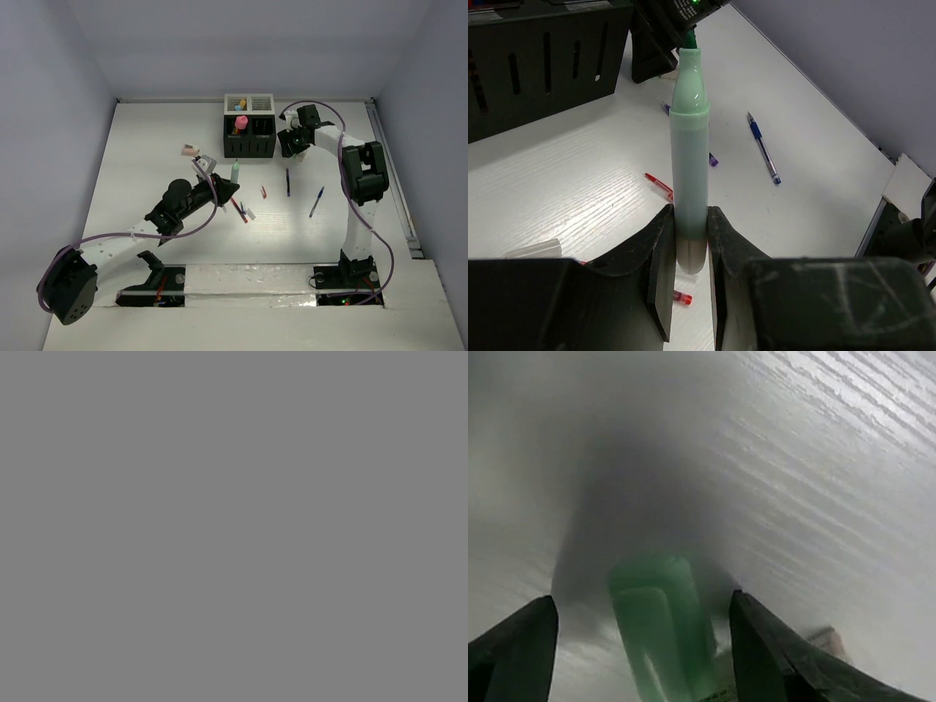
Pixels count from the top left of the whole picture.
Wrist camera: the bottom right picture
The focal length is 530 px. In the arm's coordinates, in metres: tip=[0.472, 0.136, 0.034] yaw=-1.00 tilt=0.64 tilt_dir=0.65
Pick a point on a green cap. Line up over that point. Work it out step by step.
Green cap: at (662, 639)
Spot straight below the gripper: (642, 604)
Gap right in the image ≈ 0.006 m
Gap up in the image ≈ -0.007 m
Image right, in the arm's axes = (cos(yaw), sin(yaw)) = (cos(-1.00), sin(-1.00)) = (0.540, -0.841)
Image up, in the arm's axes = (-sin(yaw), cos(yaw)) = (0.841, 0.540)
Move = gap right × image right + gap up × image up = 0.006 × (0.540, -0.841) + (-0.007) × (0.841, 0.540) = (-0.003, -0.009) m
Target = tip + move = (0.472, 0.136) + (-0.003, -0.009) = (0.469, 0.127) m
Distance to move = √((-0.003)² + (-0.009)²) = 0.009 m
Lined up already (within 0.02 m)? 0.009 < 0.02, so yes
